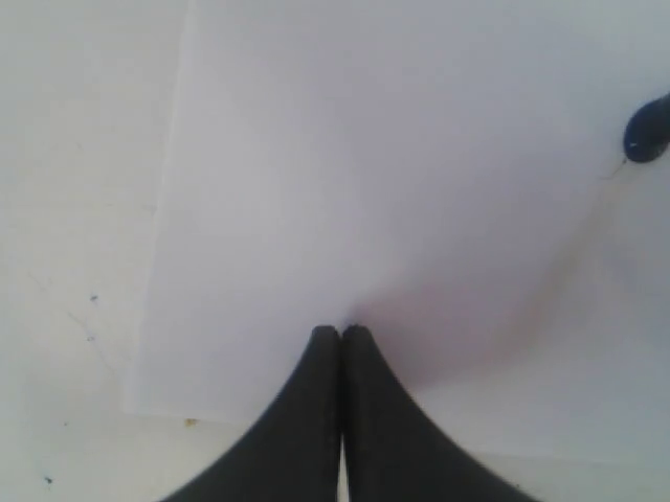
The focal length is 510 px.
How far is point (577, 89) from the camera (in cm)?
13.8
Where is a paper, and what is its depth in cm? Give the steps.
Position in the image: (389, 164)
Endpoints: (159, 230), (645, 230)
Apparent span = 645 - 159 = 486 px
True span ≈ 12.6 cm
Distance = focal length · true span / apparent span = 510 · 12.6 / 486 = 13.2 cm
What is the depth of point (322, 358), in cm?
9.8
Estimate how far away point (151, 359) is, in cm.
12.3
